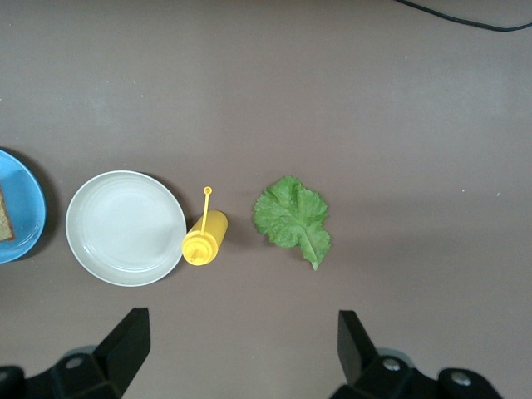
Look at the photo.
Q: Sweeping a vertical line from the image's left edge toward its right, would it reach the lettuce leaf before the yellow squeeze bottle at (202, 243)? Answer in JSON.
A: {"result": "no"}
Q: Numbering them 1 and 2 from the right in this photo, which gets number 1, the yellow squeeze bottle at (202, 243) or the lettuce leaf? Answer in JSON.
A: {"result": "the lettuce leaf"}
